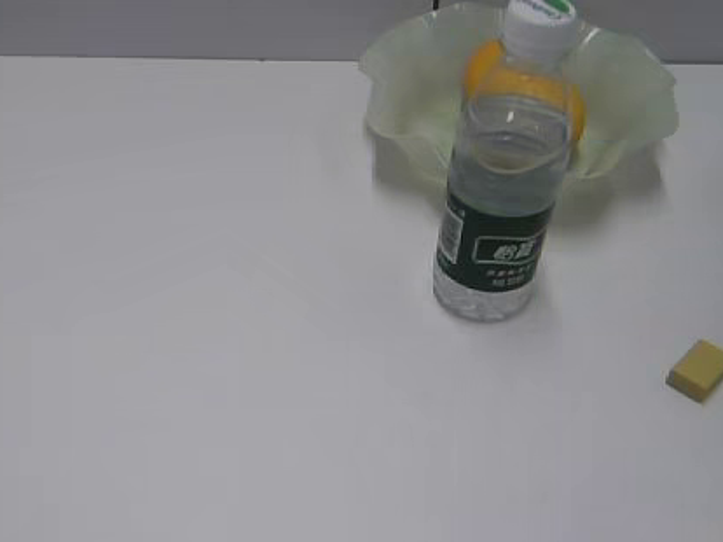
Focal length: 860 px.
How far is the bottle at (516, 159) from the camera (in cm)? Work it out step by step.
True size: about 5.6 cm
Edges: (455, 147), (565, 169)
Size in the image = sqrt((565 - 455)^2 + (169 - 147)^2) = 112 px
Distance from the camera = focal length * true size / size in the image = 860 * 5.6 / 112 = 43.0 cm
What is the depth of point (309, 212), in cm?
56.4
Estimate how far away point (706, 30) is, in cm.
68.5
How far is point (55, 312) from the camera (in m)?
0.50
